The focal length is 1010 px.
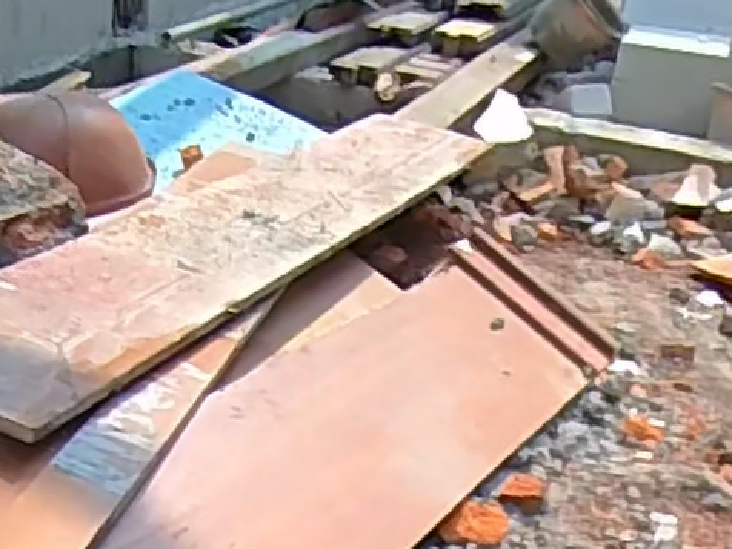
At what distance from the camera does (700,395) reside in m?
1.530

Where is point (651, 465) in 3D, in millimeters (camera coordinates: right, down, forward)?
(340, 232, 1254)

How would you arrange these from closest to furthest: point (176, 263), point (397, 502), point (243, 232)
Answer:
point (397, 502) < point (176, 263) < point (243, 232)

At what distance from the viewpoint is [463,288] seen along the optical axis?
4.884 ft

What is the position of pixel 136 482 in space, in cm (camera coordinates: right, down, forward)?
(-19.9, 18.0, 85.1)

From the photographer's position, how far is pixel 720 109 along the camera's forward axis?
263.7 centimetres

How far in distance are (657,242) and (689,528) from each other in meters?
1.138

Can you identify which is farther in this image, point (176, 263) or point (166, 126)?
point (166, 126)

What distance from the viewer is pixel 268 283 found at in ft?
4.057

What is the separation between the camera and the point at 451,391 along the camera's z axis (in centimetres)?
126.8

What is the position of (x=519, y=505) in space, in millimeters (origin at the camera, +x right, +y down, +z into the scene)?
(169, 260, 1144)

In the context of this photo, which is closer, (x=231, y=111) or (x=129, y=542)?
(x=129, y=542)

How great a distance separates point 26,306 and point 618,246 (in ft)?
4.759

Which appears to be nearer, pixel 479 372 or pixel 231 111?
pixel 479 372

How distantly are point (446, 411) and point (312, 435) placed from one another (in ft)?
0.744

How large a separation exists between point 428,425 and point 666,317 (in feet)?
2.153

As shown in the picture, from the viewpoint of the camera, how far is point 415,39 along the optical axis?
9.563ft

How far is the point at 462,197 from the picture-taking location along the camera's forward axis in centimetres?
233.4

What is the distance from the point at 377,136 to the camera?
2.014 metres

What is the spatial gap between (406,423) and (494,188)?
1.307 metres

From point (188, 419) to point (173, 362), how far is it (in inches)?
2.86

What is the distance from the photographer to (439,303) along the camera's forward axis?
141.3 centimetres

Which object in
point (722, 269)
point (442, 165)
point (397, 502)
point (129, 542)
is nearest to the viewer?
point (129, 542)
